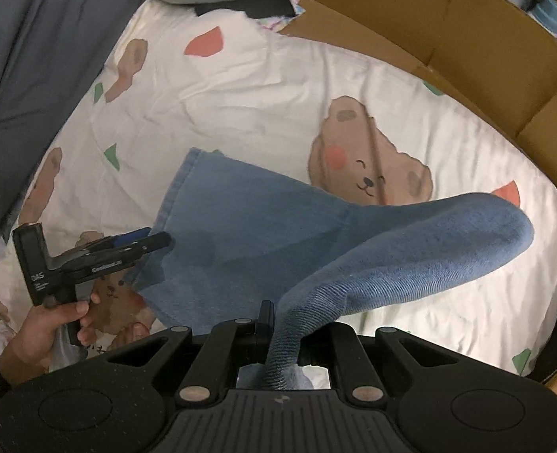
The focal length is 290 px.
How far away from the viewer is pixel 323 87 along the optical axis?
460 mm

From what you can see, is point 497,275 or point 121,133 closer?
point 497,275

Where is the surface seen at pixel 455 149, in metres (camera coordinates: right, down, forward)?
(0.283, -0.129, 0.406)

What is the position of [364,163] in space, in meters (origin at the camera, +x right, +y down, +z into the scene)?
(0.128, -0.096, 0.425)

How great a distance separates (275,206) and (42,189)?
0.57m

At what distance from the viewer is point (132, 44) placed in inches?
19.95

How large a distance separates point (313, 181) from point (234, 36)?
32.6cm

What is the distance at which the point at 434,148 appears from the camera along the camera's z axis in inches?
16.21

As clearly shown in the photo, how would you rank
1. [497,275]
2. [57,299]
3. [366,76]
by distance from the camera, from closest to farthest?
[57,299], [497,275], [366,76]

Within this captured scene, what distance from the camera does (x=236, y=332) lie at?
0.10 metres

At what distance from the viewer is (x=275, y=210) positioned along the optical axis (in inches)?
15.90

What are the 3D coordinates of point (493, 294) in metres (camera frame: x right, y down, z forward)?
(0.322, 0.098, 0.349)

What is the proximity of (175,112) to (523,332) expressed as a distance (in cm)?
69.8

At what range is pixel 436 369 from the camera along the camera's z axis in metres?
0.06

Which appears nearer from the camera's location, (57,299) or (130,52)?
(57,299)

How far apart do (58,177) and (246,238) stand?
1.602 ft

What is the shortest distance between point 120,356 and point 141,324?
0.42 meters

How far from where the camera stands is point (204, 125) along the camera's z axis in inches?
18.87

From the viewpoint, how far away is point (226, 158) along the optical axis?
0.43 metres

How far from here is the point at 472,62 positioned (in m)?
0.38

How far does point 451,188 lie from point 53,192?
30.73 inches

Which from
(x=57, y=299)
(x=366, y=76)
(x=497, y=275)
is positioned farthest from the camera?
(x=366, y=76)

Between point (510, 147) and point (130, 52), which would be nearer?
point (510, 147)
